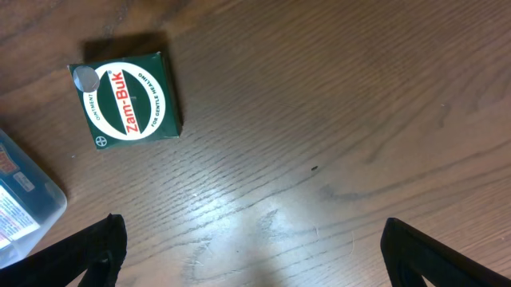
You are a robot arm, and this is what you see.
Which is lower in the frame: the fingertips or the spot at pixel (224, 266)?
the spot at pixel (224, 266)
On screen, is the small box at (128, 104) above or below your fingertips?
above
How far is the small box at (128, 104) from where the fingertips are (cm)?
13.6
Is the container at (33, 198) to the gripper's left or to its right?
left
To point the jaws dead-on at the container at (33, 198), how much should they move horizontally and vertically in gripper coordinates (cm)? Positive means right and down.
[-17.3, 5.2]
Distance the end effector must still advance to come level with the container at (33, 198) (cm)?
9.2
